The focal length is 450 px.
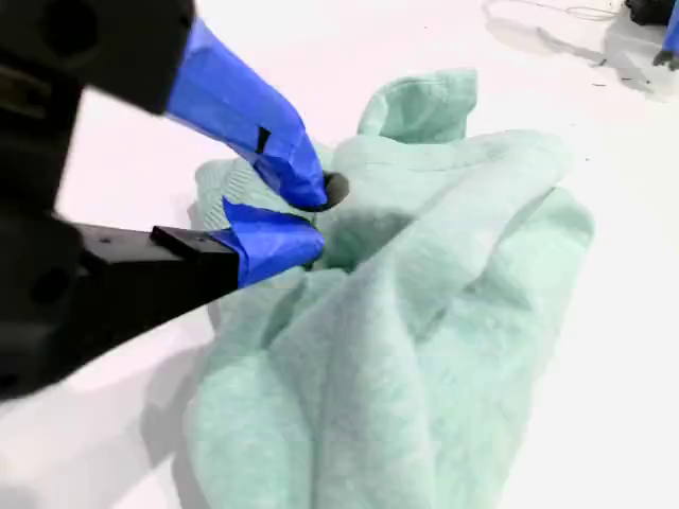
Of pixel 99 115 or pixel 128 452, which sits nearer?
pixel 128 452

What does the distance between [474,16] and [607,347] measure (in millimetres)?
260

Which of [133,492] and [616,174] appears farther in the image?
[616,174]

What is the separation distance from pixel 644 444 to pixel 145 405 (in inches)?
5.62

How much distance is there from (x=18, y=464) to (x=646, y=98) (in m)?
0.328

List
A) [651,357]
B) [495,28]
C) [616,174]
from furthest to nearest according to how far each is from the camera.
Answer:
[495,28] > [616,174] > [651,357]

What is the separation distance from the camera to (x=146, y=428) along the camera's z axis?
12.3 cm

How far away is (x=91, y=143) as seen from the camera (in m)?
0.190

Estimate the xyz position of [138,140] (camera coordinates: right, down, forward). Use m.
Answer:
(-0.094, -0.048, 0.193)

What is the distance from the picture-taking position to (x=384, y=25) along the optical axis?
0.287m

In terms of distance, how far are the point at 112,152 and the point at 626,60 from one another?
30.3 cm

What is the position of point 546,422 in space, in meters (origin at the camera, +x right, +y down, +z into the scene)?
(0.054, 0.058, 0.138)

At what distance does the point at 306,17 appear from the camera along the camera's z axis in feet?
0.921

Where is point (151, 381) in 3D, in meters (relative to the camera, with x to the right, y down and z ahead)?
(-0.060, 0.042, 0.131)

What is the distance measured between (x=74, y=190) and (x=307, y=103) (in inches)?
4.34

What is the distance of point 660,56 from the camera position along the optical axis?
290mm

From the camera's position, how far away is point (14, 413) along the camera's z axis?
12.1cm

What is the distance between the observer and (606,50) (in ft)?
1.001

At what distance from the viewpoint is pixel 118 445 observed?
0.393 ft

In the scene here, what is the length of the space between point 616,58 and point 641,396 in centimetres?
24.9

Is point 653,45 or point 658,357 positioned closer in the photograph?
point 658,357

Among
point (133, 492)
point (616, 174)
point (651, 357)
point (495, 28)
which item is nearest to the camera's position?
point (133, 492)

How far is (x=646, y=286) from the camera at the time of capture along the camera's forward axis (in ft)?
0.580
